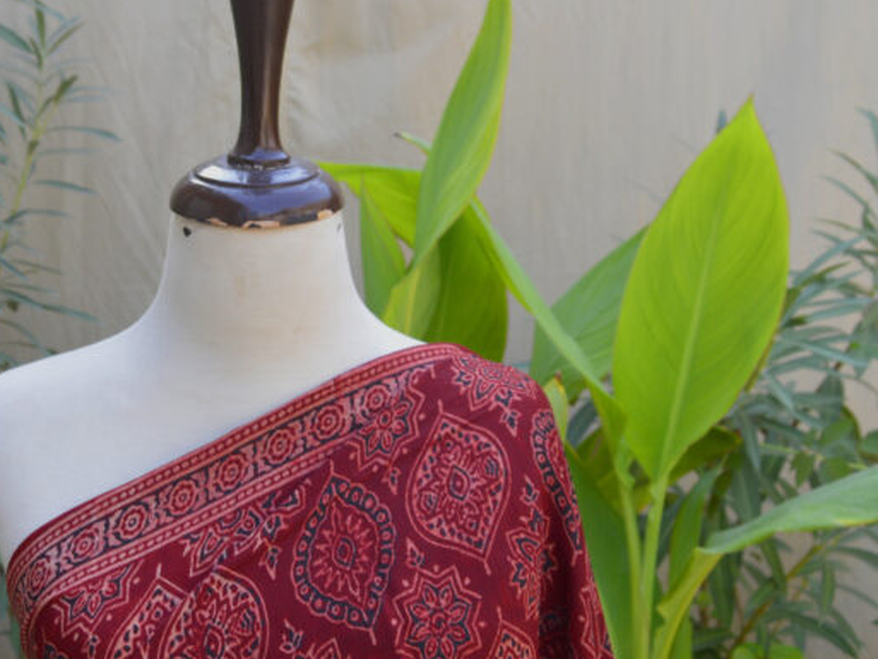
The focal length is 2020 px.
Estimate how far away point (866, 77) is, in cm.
200.8
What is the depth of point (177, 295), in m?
1.253
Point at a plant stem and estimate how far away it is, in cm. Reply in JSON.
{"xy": [646, 632], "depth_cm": 165.9}
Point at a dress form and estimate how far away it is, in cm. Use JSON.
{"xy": [201, 312], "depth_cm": 124.1}
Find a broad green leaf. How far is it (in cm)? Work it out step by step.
Location: (702, 296)
Opposite edges: (647, 471), (750, 101)
Span in pixels = √((750 − 647)² + (471 − 101)²) = 384 px
True span ≈ 28.3 cm
Depth = focal length × true span ÷ span in pixels = 2020 × 28.3 ÷ 384 = 148.9 cm
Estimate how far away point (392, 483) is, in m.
1.223
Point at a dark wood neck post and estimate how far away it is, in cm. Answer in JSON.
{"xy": [259, 139], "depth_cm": 121.8}
